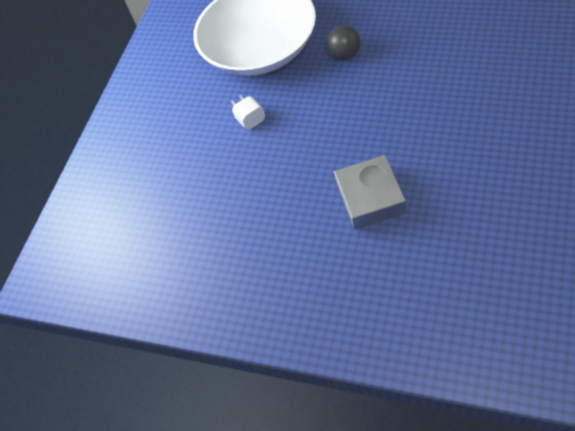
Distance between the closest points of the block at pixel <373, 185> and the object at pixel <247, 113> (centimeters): 14
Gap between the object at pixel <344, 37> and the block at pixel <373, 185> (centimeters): 17
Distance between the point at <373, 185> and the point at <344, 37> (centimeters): 22
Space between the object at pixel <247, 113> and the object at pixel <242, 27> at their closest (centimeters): 3
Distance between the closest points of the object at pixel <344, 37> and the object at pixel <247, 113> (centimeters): 12
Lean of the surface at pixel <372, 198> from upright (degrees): 90
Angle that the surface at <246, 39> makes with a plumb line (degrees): 89
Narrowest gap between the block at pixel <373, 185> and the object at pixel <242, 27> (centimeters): 17
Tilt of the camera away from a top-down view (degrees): 35
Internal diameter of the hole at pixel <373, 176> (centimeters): 3
